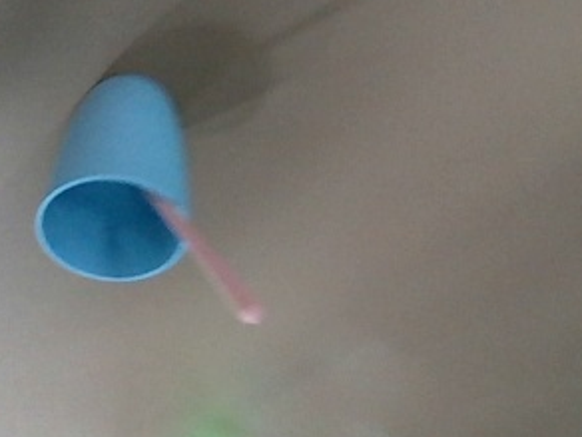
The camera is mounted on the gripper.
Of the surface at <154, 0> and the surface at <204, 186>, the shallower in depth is the surface at <154, 0>.
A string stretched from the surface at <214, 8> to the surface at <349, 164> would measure 14.2 centimetres.
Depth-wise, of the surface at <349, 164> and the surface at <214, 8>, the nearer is the surface at <214, 8>.
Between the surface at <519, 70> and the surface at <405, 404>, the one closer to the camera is the surface at <519, 70>.
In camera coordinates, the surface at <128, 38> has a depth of 42.5 centimetres.
